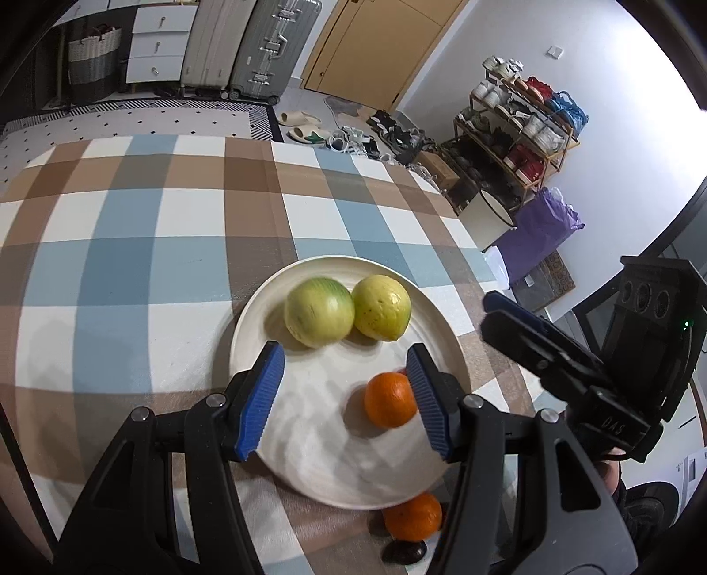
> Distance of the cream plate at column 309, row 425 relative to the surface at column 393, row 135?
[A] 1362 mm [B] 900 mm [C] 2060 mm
C
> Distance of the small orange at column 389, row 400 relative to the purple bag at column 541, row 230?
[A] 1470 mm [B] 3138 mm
A
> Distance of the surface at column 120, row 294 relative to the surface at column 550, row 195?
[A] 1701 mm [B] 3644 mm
A
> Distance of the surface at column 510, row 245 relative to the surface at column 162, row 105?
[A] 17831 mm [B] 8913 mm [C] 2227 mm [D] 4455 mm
C
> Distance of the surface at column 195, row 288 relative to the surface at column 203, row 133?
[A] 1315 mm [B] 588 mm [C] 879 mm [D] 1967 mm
A
